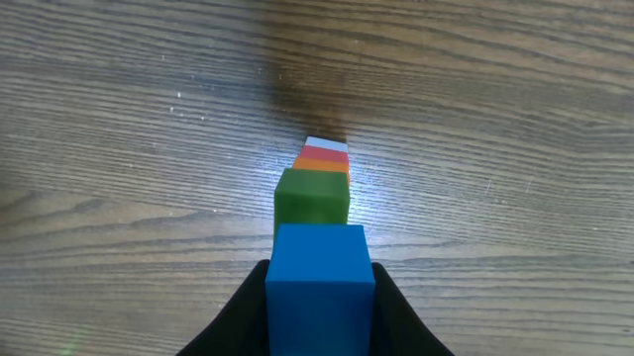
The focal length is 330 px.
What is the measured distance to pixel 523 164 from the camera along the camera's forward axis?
208mm

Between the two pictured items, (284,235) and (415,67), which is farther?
(415,67)

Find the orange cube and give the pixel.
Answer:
(322, 164)

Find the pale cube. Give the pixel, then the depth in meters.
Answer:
[329,145], 0.199 meters

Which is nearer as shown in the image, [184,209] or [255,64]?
[255,64]

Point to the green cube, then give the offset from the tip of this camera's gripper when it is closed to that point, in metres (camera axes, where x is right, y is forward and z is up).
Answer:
(312, 202), offset (-0.001, 0.018, 0.023)

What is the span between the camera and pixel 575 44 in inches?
7.26

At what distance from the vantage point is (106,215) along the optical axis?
0.23m

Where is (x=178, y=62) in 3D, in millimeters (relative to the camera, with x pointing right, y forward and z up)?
(-84, 198, 73)

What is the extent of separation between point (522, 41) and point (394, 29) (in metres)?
0.07

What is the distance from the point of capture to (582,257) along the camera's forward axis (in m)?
0.23

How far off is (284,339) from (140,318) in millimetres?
258

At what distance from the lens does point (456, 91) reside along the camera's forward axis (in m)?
0.20

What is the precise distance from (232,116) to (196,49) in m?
0.04

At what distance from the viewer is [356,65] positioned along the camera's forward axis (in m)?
0.19

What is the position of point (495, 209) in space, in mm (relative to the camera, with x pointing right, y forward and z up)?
(122, 219, -19)

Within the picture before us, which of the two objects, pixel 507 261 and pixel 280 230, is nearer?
pixel 280 230

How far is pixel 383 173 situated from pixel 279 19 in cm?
11.4

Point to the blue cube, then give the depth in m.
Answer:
[319,277], 0.078 m

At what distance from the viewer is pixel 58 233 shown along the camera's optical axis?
24.2cm

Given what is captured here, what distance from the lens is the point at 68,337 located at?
27.6cm
